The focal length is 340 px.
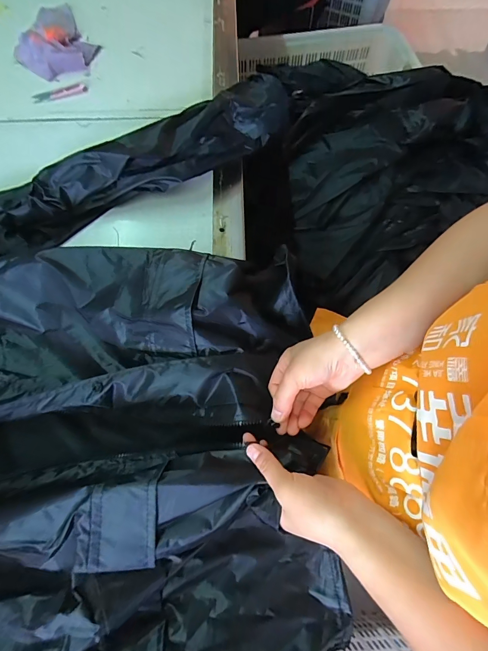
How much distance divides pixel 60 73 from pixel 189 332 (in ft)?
2.110

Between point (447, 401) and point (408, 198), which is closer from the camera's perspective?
point (447, 401)

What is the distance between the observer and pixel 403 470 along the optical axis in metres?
0.296

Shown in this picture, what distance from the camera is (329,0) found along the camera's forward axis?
68.67 inches

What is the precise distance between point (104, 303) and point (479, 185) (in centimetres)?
83.4

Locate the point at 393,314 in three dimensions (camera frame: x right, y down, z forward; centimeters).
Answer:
(13.9, -1.0, 32.0)

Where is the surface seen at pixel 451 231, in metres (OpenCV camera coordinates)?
(0.189, -0.086, 0.311)

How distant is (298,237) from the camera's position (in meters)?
0.838

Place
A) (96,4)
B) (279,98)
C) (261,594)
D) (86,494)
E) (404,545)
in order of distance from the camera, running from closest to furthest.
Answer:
(404,545)
(86,494)
(261,594)
(279,98)
(96,4)

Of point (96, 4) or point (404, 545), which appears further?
point (96, 4)

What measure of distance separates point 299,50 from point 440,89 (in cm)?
87.5

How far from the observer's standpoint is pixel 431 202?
0.789 metres

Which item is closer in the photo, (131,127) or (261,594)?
(261,594)

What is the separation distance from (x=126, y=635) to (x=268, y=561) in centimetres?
15.5

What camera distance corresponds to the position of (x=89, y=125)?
2.044 ft

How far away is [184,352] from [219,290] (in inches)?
3.27

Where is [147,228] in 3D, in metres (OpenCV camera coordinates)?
(-0.155, -0.155, 0.543)

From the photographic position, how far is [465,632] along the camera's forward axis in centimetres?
22.8

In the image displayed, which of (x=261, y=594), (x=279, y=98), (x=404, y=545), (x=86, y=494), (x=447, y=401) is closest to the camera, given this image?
(x=447, y=401)

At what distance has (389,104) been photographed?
854mm

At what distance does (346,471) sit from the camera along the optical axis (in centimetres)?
36.9

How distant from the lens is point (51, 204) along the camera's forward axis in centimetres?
50.9

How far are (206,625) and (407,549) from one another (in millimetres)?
230
